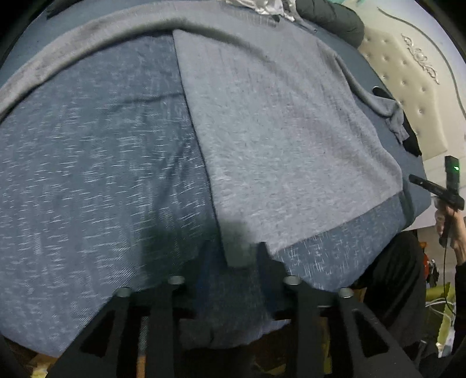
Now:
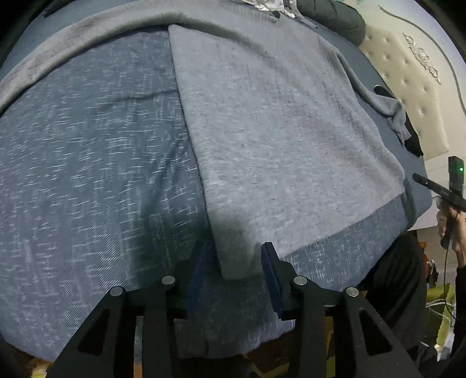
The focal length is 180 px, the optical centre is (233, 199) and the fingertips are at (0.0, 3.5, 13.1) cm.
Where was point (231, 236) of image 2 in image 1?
[235, 227]
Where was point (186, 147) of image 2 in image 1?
[193, 146]
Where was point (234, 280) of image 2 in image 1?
[239, 267]
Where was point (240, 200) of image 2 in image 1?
[244, 194]
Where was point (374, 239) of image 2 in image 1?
[372, 234]
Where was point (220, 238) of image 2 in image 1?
[226, 228]
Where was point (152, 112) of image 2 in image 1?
[160, 114]
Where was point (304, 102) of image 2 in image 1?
[303, 104]
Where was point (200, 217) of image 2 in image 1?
[207, 209]
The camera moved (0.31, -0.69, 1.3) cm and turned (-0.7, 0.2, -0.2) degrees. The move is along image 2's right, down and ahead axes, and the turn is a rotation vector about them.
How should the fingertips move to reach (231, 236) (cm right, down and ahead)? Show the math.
In image 1: (235, 227)
Lens distortion: small
Corrected for the turn = (235, 227) rotated by (0.7, -0.2, 0.2) degrees = (234, 225)
Parallax in y = 225 − 236 = -11 px
Pixels from centre = 225 − 199 = 26 px
Depth = (focal length × move down − pixels from centre × move ahead) ÷ parallax = (180 × (-0.69) − 26 × 1.3) ÷ (-11) = (-124.2 − 33.8) ÷ (-11) = -158 ÷ (-11) = 14.4 cm
Right of the camera = (x − centre x) × depth ÷ focal length = (231 − 233) × 14.4 ÷ 180 = -0.2 cm
Down from the camera = (y − centre y) × depth ÷ focal length = (236 − 199) × 14.4 ÷ 180 = 3.0 cm
Offset = (right, down, depth) − fingertips = (-0.2, 3.0, 14.4) − (0.0, 3.5, 13.1) = (-0.2, -0.5, 1.3) cm
If I closed now, would that point be between the fingertips? maybe
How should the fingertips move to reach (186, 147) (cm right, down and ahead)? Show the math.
In image 1: (193, 146)
Lens distortion: small
Corrected for the turn = (193, 146) rotated by (0.7, -0.2, 0.2) degrees = (192, 143)
Parallax in x = 192 − 186 = 6 px, too small to triangulate
Depth by eye ≈ 15.6 cm
Right of the camera ≈ -4.3 cm
Down from the camera ≈ -4.8 cm
Offset = (right, down, depth) − fingertips = (-4.3, -4.8, 15.6) − (0.0, 3.5, 13.1) = (-4.3, -8.3, 2.5) cm
If I closed now, would that point be between the fingertips? no
